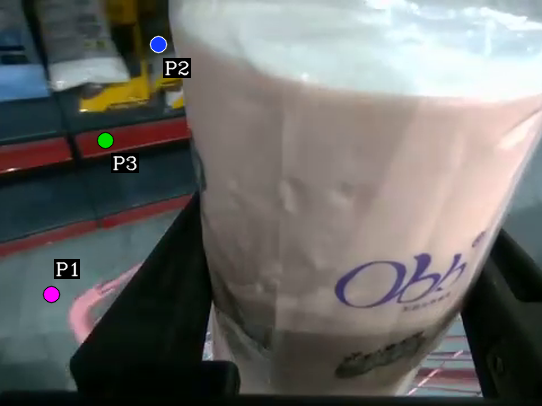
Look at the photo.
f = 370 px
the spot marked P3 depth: 22.2 inches
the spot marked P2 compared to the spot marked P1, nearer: the spot marked P2
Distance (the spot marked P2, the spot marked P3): 6.5 inches
